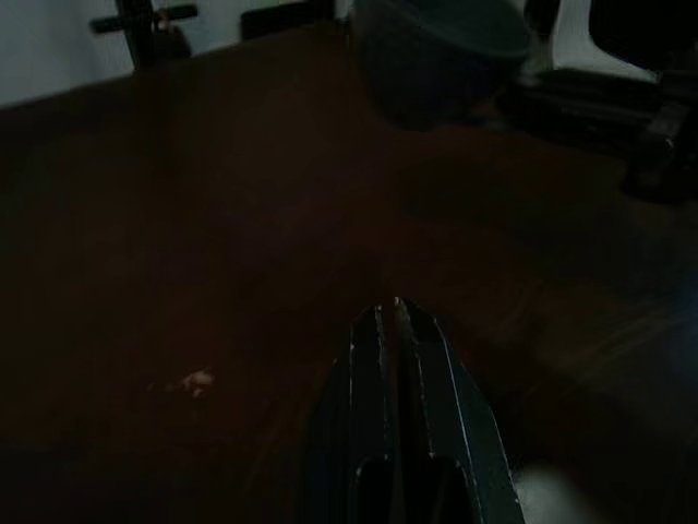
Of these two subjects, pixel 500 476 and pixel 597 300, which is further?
pixel 597 300

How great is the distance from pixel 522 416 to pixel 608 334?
2.97 inches

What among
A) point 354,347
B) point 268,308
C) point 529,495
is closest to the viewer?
point 354,347

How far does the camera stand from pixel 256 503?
172mm

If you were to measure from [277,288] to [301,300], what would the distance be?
1.7 centimetres

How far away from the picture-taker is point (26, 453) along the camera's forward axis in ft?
0.614

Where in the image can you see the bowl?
(436, 44)

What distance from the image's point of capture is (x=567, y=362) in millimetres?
225

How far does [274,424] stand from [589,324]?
0.178 metres

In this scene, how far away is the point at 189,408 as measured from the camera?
0.201m

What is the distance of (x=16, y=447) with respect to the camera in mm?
189

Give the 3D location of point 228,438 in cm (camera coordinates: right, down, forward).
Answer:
(-5.2, 7.7, 19.1)

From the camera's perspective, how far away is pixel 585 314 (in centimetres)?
24.8

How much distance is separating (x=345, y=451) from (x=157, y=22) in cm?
115.3

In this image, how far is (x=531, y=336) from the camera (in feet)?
0.777

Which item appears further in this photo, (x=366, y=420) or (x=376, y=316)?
(x=376, y=316)

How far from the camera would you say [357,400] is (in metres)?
0.075

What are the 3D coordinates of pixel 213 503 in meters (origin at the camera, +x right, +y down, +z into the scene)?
(-0.053, 0.096, 0.173)
